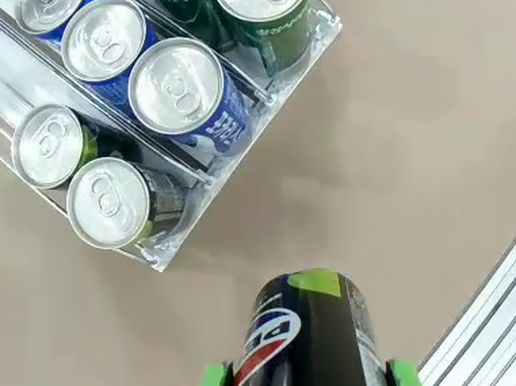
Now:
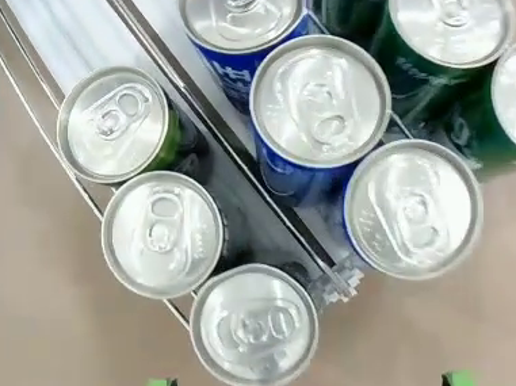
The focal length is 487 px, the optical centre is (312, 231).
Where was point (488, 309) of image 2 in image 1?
[349, 174]
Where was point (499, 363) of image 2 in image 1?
[375, 219]
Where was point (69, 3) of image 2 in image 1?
out of view
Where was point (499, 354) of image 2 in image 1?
[372, 210]
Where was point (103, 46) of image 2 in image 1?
[8, 64]
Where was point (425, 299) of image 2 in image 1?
[291, 179]
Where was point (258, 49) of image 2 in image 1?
[63, 23]
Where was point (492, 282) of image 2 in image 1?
[346, 150]
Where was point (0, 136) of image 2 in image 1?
out of view
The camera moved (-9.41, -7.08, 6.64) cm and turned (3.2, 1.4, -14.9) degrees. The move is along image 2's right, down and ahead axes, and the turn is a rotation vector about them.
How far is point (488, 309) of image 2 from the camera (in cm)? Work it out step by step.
Same point in image 1: (349, 174)
Lens distortion: too large to triangulate
Depth by eye ≈ 32.2 cm
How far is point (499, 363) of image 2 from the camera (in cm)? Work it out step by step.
Same point in image 1: (375, 219)
Lens distortion: too large to triangulate
Depth by eye ≈ 32.3 cm
